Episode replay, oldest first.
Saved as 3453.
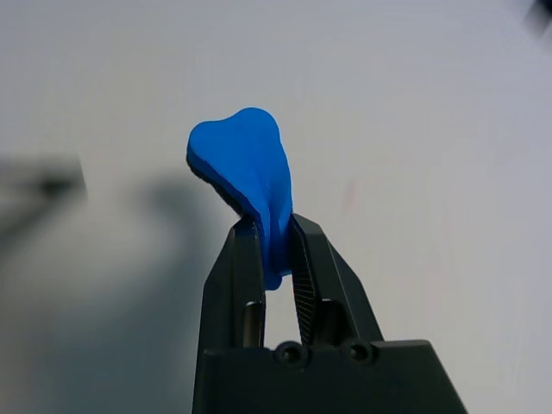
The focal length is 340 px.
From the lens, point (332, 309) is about 8.7 centimetres away.
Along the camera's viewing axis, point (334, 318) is 8.8 centimetres out.
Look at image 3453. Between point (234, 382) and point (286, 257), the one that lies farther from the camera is point (286, 257).
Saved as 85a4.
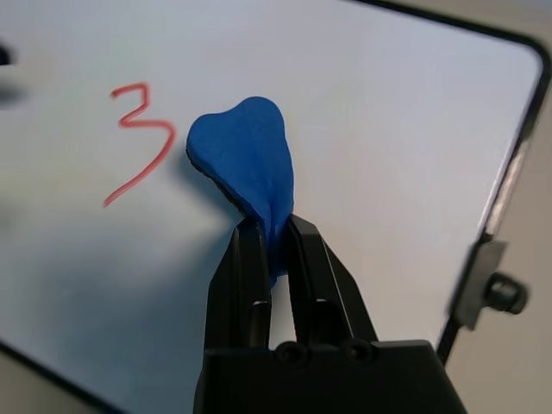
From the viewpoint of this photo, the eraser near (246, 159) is 14.1 centimetres away.
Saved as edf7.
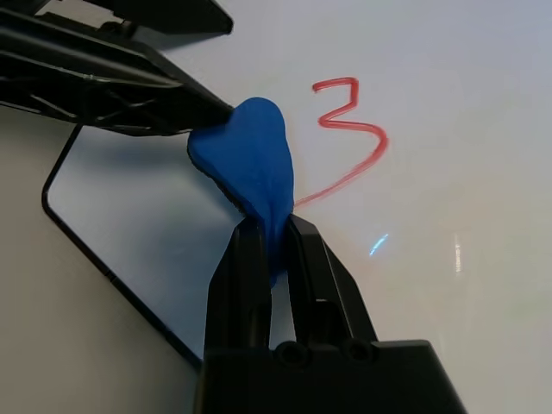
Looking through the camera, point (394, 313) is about 14.9 centimetres away.
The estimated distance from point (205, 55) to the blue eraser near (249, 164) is 10.0 centimetres.
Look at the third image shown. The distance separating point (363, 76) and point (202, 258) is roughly 12.4 centimetres.
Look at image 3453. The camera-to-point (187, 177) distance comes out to 21.6 centimetres.
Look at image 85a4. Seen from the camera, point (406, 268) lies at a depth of 17.5 centimetres.
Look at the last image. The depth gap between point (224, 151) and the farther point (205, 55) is 6.8 centimetres.
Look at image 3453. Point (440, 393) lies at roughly 6.2 centimetres from the camera.
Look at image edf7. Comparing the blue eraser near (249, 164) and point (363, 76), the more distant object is point (363, 76).
